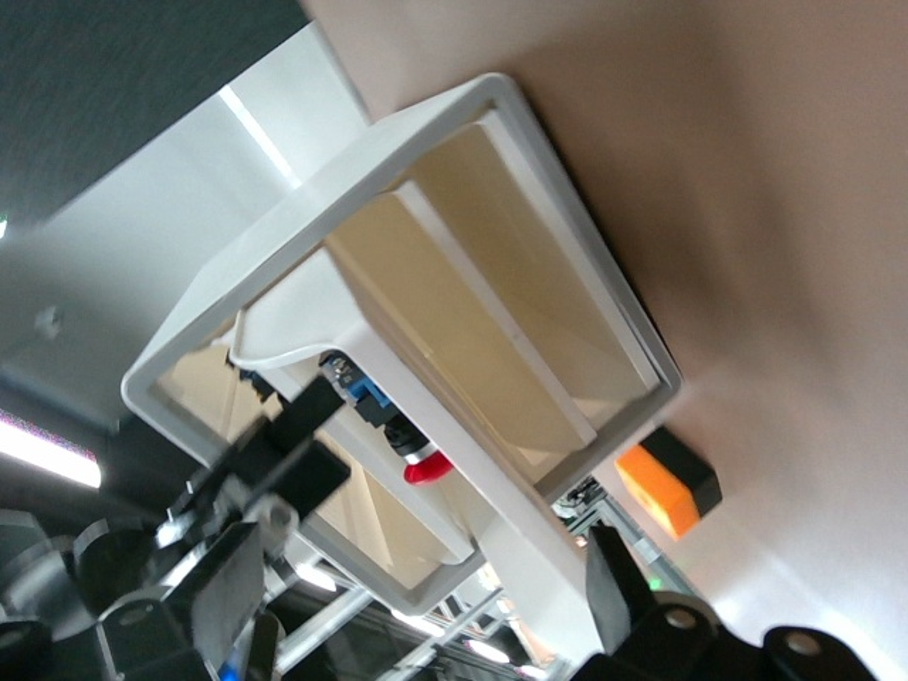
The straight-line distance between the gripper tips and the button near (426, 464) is 11.7 cm.
